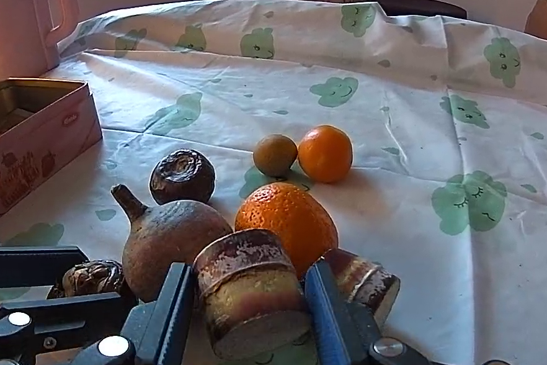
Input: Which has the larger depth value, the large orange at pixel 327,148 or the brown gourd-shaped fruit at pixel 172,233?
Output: The large orange
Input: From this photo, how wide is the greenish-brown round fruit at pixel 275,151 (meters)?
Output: 0.024 meters
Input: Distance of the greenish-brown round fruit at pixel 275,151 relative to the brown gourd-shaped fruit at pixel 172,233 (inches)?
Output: 4.2 inches
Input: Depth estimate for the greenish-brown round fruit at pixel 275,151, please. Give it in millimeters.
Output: 230 millimeters
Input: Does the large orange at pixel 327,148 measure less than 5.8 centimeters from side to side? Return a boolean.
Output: True
